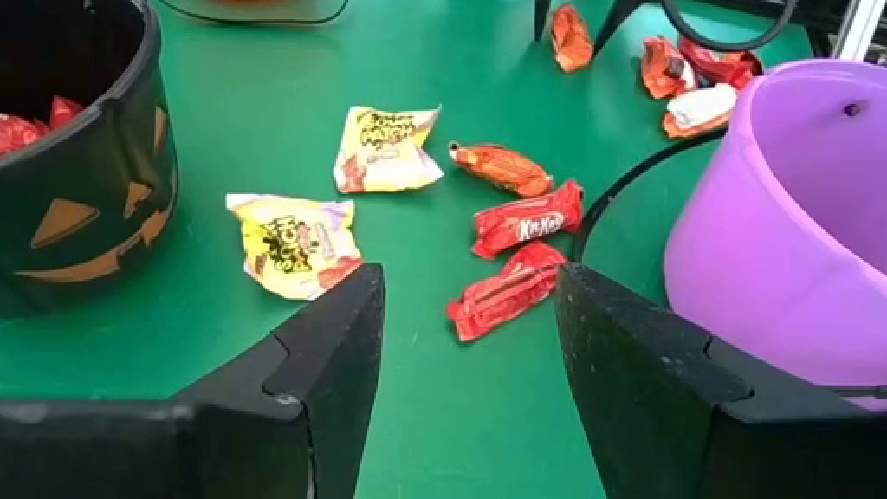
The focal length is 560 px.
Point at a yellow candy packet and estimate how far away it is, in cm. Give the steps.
Location: (297, 236)
Edge pixels: (243, 246), (356, 246)
Apparent span = 356 - 243 = 113 px
Actual span ≈ 6.7 cm
Depth = focal length * actual span / apparent span = 560 * 6.7 / 113 = 33.2 cm
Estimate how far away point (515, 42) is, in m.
0.511
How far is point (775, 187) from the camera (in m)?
0.234
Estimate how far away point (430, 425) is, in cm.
29.0
